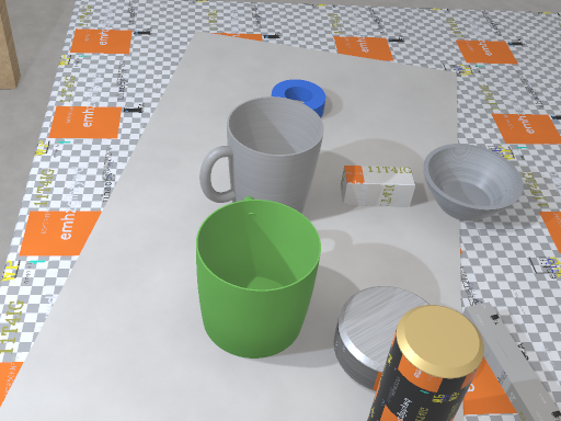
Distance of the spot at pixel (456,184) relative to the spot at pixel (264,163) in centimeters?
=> 23
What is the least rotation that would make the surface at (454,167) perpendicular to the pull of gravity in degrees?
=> 58
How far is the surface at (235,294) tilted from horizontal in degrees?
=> 90
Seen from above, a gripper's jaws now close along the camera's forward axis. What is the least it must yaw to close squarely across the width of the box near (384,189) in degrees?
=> 3
